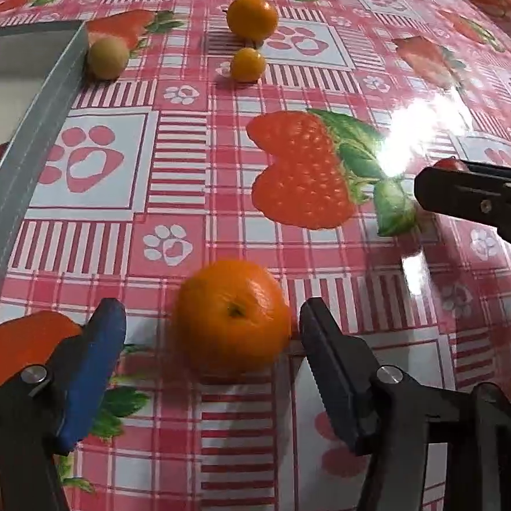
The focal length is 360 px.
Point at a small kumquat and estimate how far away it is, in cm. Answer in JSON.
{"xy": [247, 64], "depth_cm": 19.2}
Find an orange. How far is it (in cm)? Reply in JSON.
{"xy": [233, 317], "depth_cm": 9.5}
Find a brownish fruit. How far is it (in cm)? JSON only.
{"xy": [106, 58], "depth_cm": 18.7}
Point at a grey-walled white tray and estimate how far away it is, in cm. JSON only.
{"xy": [18, 187], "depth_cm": 13.8}
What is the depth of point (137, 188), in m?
0.157
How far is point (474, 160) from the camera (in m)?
0.178
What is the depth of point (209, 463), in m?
0.097
